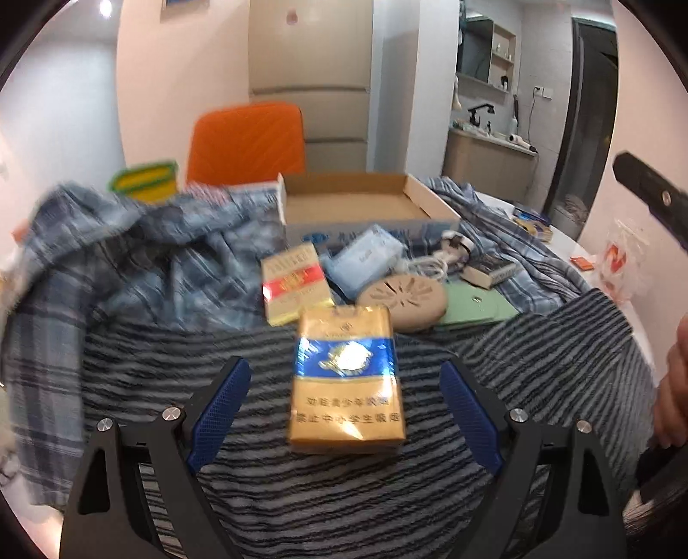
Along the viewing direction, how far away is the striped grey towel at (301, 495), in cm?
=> Roughly 9.5 cm.
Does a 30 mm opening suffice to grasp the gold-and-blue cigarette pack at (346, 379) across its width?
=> No.
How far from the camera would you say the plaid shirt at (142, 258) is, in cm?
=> 23.5 cm, roughly.
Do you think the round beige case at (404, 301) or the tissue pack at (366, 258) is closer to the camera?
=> The nearer one is the round beige case.
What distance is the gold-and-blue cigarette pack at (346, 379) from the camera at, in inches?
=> It's 4.4 in away.
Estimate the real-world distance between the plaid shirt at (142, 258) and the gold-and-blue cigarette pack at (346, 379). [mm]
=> 269 mm
